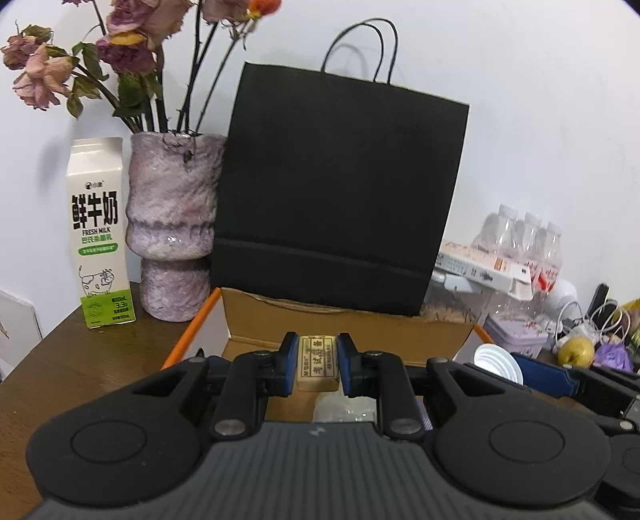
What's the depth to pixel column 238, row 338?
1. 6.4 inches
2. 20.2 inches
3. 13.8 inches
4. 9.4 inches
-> 3.
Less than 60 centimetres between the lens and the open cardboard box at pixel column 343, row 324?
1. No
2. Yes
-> 2.
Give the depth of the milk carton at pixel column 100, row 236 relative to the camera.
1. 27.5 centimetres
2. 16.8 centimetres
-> 1.
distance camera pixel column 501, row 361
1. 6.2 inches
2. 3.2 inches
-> 1.
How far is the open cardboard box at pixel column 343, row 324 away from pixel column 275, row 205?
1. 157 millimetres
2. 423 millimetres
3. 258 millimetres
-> 1.
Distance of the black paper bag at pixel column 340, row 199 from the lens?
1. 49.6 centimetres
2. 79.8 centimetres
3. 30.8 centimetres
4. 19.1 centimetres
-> 3.
